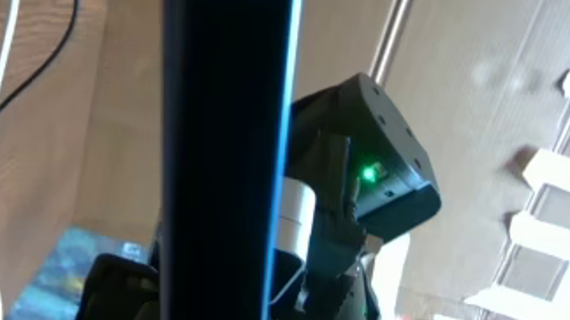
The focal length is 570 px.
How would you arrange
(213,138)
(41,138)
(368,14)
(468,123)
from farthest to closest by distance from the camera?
(468,123) → (368,14) → (41,138) → (213,138)

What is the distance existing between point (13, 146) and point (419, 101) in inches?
24.71

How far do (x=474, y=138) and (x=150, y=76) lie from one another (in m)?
0.534

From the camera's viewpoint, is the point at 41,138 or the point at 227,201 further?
the point at 41,138

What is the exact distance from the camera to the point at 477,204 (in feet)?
3.372

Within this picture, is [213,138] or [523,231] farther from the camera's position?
[523,231]

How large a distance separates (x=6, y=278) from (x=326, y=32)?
58.2cm

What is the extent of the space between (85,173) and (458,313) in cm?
71.6

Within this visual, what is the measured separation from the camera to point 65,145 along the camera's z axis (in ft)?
2.679

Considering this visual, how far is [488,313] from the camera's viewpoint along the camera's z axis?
43.72 inches

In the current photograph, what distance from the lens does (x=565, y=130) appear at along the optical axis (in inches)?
38.84

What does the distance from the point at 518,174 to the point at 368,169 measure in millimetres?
827

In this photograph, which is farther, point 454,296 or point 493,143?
point 454,296

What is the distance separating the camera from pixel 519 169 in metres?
1.008

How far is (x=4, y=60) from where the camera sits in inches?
19.00

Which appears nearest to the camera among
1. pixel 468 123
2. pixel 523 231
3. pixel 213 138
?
pixel 213 138

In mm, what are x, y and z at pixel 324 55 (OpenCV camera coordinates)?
(58, -165, 913)

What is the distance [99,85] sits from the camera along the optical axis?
0.912 m

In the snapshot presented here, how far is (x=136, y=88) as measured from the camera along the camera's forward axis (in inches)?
36.27

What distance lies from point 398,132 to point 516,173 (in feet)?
2.652

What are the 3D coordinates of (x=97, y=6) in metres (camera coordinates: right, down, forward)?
(-0.274, -0.226, 0.798)

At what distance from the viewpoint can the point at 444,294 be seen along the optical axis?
109.2 centimetres

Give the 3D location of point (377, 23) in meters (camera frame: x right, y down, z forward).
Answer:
(0.137, -0.210, 0.901)
